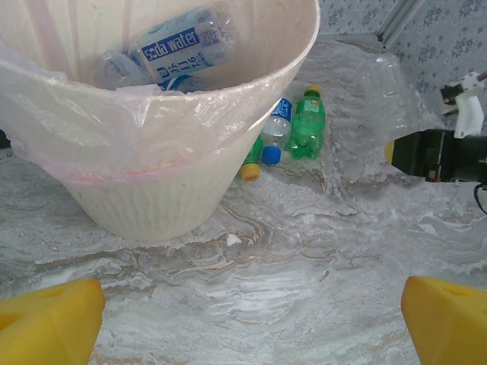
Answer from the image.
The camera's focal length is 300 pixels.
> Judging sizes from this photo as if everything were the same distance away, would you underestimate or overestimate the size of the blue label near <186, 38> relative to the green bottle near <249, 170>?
overestimate
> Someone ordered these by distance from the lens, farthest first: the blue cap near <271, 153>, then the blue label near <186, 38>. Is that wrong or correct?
correct
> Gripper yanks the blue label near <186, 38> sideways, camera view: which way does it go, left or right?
right
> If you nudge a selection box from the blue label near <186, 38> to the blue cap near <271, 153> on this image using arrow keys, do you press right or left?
right
